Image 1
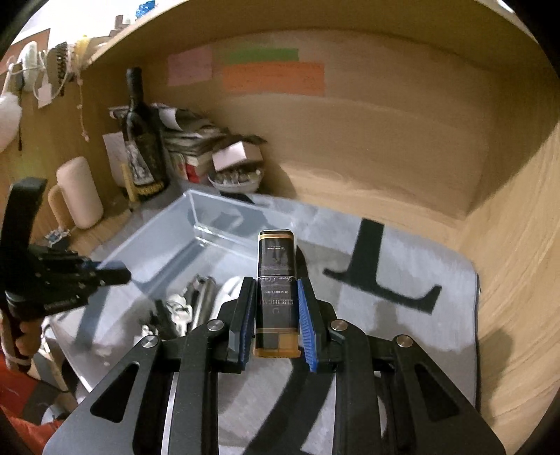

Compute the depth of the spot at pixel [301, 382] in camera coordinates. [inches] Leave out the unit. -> 6.4
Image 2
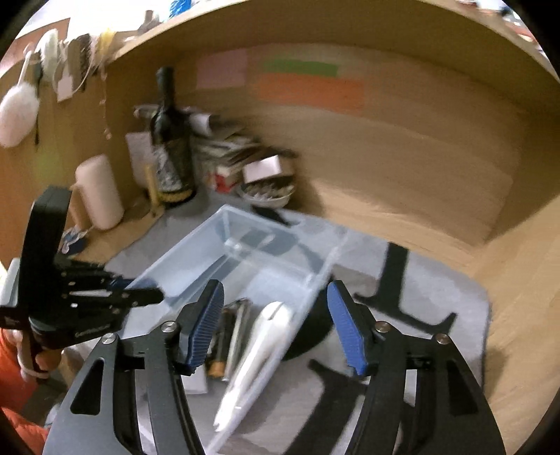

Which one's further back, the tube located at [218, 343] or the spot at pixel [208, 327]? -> tube located at [218, 343]
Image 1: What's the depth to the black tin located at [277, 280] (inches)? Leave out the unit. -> 4.7
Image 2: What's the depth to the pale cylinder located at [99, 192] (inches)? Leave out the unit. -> 12.4
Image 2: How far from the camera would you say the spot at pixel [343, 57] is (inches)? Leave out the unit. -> 10.0
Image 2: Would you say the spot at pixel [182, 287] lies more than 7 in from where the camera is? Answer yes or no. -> Yes.
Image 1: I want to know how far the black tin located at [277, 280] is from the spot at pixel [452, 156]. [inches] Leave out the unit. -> 14.3
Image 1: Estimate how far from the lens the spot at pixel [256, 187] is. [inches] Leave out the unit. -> 16.0
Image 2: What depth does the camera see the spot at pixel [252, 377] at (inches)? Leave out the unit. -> 6.3
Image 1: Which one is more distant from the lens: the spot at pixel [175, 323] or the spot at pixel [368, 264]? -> spot at pixel [368, 264]
